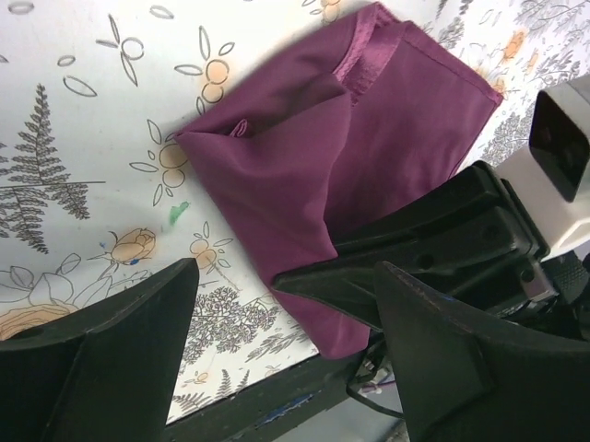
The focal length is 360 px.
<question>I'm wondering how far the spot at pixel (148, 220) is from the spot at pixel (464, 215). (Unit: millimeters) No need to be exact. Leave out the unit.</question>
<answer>152</answer>
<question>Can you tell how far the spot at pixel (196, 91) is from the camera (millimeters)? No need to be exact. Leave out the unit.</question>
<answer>137</answer>
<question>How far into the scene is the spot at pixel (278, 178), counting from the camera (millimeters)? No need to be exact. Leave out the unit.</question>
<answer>143</answer>
